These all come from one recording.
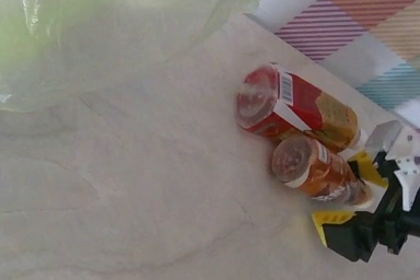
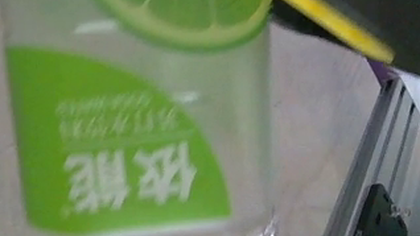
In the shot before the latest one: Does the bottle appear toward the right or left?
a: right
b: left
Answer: a
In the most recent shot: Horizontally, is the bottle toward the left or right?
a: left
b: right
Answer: a
